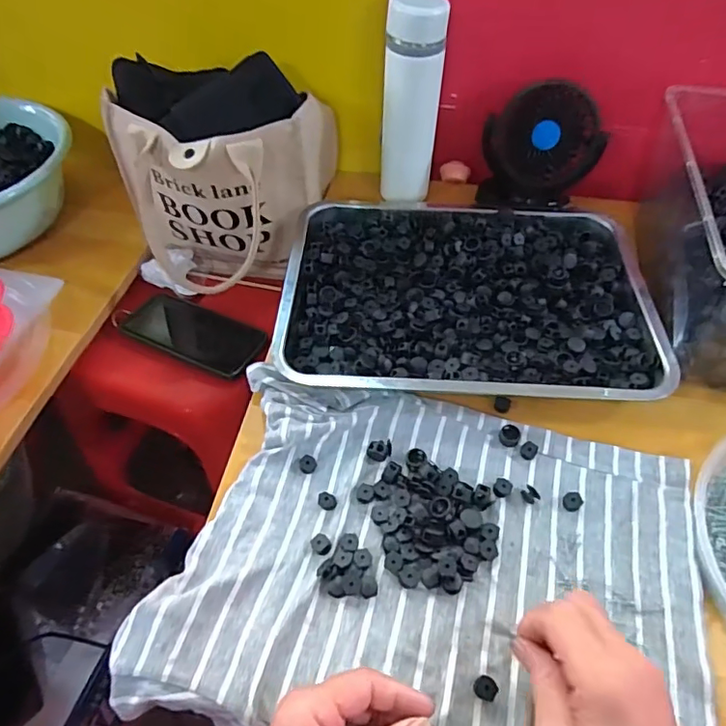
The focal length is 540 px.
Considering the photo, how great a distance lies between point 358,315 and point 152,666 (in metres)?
0.32

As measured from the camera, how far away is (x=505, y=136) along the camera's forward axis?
583 millimetres

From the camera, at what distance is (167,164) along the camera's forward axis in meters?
0.53

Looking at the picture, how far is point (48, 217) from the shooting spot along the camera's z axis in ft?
2.19

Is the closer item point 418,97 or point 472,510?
point 472,510

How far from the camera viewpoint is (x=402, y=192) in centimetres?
65.3

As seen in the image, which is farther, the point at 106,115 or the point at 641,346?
the point at 106,115

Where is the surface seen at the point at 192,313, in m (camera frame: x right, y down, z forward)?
(-0.232, -0.068, 0.735)

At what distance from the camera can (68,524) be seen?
0.72 metres

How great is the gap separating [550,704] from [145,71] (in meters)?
0.66

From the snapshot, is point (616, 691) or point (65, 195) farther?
point (65, 195)

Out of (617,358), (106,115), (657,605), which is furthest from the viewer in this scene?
(106,115)

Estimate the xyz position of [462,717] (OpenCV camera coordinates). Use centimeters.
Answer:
(6.2, 22.0, 33.6)

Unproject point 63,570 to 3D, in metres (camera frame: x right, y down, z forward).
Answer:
(-0.386, 0.267, 0.696)

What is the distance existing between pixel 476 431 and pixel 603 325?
0.16m

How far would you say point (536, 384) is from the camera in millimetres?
462

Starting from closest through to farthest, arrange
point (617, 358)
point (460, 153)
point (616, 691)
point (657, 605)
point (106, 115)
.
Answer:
point (616, 691) → point (657, 605) → point (617, 358) → point (106, 115) → point (460, 153)

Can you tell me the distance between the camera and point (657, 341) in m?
0.48

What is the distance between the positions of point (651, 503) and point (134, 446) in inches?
30.56

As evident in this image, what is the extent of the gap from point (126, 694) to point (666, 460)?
430 mm

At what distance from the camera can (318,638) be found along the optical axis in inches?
14.40

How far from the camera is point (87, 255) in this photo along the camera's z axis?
0.70 metres

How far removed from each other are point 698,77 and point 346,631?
641mm
